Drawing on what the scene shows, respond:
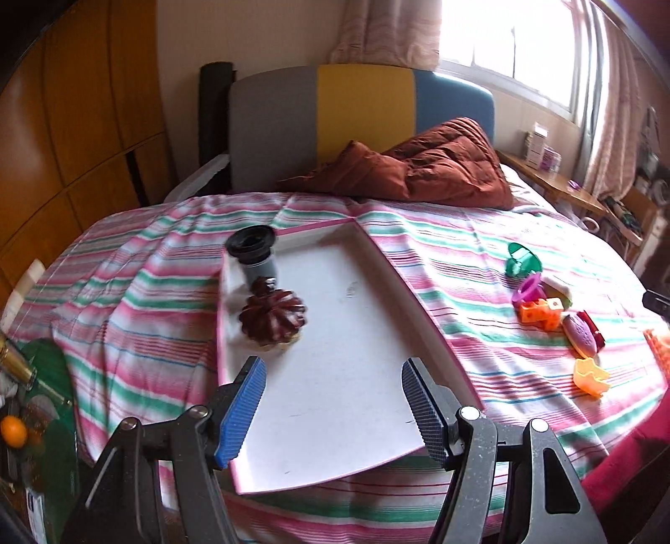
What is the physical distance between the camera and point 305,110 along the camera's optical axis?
0.796m

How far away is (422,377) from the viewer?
94mm

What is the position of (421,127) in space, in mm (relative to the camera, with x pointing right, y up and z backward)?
(343, 636, -799)

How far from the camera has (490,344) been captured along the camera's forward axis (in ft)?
0.773

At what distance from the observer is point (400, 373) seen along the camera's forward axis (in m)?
0.215

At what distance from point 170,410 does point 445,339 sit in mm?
257

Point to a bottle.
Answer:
(17, 363)

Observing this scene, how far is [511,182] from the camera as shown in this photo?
57.5 cm

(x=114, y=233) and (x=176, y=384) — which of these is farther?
(x=114, y=233)

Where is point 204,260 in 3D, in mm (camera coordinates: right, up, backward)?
(-193, 49, -350)

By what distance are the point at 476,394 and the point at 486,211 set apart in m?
0.459

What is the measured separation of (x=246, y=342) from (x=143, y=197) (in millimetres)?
1184

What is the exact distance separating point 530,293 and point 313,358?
0.272 m

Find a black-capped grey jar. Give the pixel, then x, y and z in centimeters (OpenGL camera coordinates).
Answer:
(255,257), at (-8.0, 3.6, -25.6)

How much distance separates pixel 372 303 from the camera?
10.81 inches

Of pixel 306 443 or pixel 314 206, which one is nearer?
pixel 306 443

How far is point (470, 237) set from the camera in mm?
392

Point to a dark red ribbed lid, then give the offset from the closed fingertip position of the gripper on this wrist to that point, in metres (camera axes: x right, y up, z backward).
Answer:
[272,320], offset (-0.051, 0.011, -0.085)

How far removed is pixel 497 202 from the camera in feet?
1.555

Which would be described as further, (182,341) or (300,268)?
(300,268)
